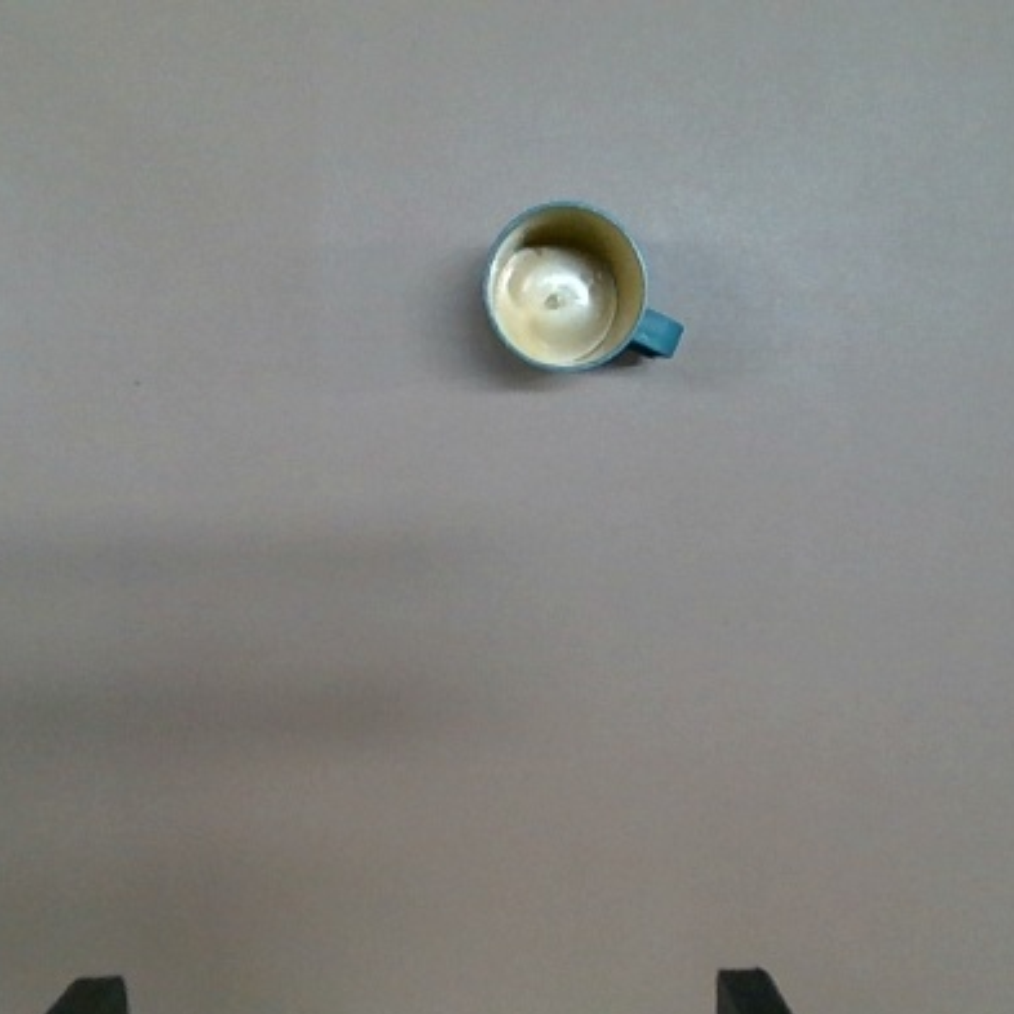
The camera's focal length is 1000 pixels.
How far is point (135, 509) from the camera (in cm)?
61.5
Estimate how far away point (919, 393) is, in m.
0.591
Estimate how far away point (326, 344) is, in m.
0.590
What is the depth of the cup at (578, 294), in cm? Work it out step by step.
Actual size ≈ 9.0 cm
Opposite edges: (502, 338), (641, 258)
Apparent size = √((641 − 502)² + (338 − 258)²) = 160 px
Distance = focal length × actual size / apparent size = 1000 × 9.0 / 160 = 56.2 cm
